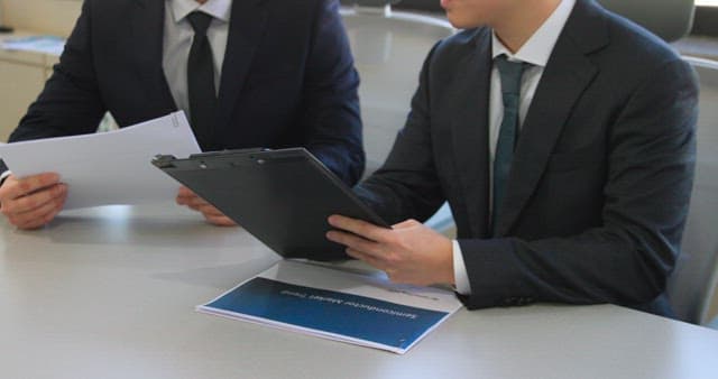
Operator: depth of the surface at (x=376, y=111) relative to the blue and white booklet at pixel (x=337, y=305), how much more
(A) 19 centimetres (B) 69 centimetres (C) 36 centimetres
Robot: (B)
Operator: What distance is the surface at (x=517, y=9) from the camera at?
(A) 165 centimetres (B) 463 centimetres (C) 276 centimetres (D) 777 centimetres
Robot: (A)
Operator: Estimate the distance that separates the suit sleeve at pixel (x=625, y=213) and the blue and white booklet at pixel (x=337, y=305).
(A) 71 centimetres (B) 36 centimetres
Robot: (B)
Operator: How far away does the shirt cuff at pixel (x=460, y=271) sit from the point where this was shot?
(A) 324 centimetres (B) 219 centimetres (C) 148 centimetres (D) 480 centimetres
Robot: (C)
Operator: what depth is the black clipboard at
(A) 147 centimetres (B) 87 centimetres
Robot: (A)
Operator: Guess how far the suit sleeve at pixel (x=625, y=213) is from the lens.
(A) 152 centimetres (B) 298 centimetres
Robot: (A)
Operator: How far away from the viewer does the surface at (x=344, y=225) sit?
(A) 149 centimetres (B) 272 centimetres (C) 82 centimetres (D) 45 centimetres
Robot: (A)
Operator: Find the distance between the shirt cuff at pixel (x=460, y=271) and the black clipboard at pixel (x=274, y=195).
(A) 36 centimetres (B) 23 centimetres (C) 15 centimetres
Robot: (B)
